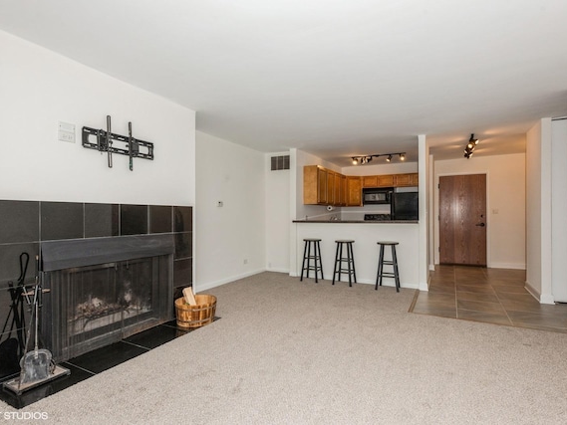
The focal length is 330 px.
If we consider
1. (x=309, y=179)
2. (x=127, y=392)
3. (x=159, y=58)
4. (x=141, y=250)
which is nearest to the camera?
(x=127, y=392)

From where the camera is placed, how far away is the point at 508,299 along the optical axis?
4.58 m

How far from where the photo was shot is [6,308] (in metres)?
2.30

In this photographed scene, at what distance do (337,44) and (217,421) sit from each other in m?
2.63

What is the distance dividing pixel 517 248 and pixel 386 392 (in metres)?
6.42

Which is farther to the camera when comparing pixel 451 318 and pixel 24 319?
pixel 451 318

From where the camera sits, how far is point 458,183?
743 cm

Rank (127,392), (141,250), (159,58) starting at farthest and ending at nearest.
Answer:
(141,250), (159,58), (127,392)

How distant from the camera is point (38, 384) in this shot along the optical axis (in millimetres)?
2251

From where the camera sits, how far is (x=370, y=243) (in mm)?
5673

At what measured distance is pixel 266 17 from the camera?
210 cm

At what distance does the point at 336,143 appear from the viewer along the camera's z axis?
5.88 meters

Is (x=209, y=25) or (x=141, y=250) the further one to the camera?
(x=141, y=250)

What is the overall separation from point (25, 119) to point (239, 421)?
8.42 ft

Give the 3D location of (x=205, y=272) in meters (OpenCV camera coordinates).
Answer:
(-1.22, 0.94, 5.14)

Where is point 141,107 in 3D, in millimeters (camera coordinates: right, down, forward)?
(-1446, -1061, 3321)

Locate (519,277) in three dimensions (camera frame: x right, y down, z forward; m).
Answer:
(4.36, 1.20, 6.03)

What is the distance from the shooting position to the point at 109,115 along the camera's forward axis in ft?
9.84

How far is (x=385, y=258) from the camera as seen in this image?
18.2 feet

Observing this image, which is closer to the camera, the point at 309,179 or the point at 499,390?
the point at 499,390

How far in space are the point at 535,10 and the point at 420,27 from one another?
0.67m

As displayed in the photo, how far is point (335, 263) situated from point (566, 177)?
3.37 metres

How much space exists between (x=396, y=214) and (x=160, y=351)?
4.32 m
